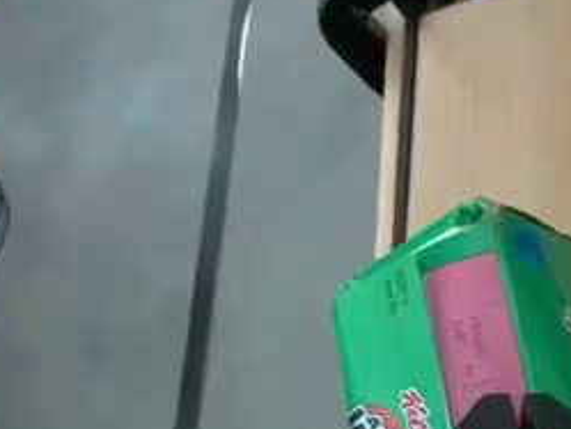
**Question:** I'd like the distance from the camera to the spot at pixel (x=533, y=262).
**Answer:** Approximately 12.4cm.

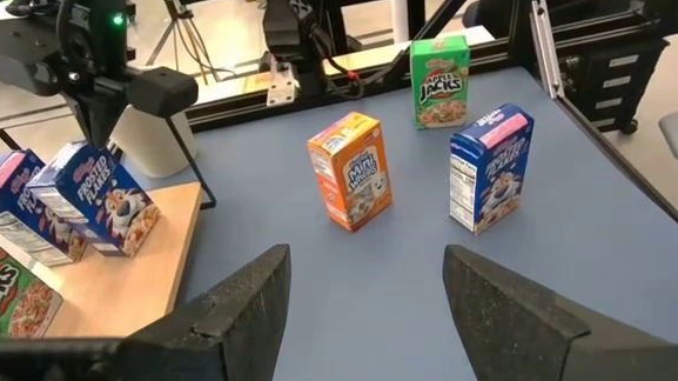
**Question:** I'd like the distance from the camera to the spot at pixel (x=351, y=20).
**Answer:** Approximately 263.0cm.

